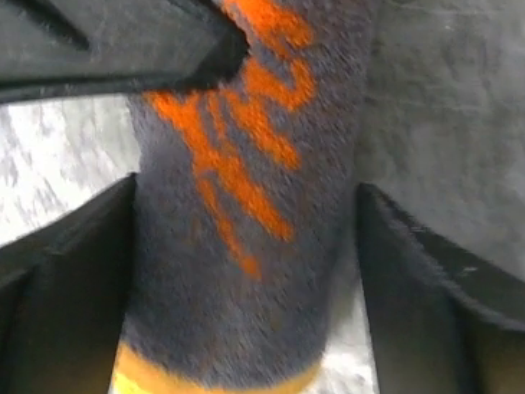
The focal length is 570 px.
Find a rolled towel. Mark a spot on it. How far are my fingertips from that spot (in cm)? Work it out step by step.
Where the fingertips would meet: at (248, 194), depth ≈ 14.9 cm
Rolled towel: at (261, 66), depth ≈ 11.7 cm
Forward = object depth - fingertip depth = 11.7 - 14.9 = -3.2 cm
Right of the fingertips ≈ 0.4 cm
Down from the fingertips ≈ -3.0 cm
Total distance = √(forward² + right² + down²) = √((-3.2)² + 0.4² + (-3.0)²) = 4.4 cm
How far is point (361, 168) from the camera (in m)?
0.153
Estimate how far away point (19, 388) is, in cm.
7.5
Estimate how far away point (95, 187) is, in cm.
20.0
